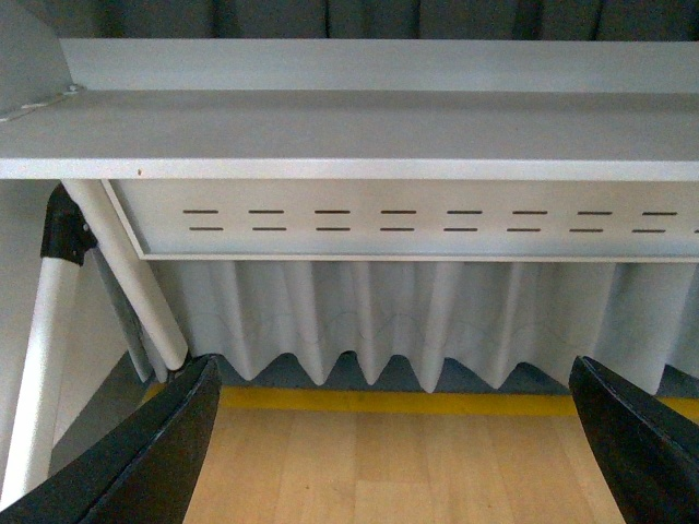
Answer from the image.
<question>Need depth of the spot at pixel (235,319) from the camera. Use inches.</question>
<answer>I'd say 28.5 in.</answer>
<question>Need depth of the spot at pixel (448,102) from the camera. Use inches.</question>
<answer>I'd say 20.6 in.</answer>
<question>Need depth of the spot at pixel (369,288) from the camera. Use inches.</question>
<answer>I'd say 26.6 in.</answer>
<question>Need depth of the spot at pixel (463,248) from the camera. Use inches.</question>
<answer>I'd say 23.1 in.</answer>
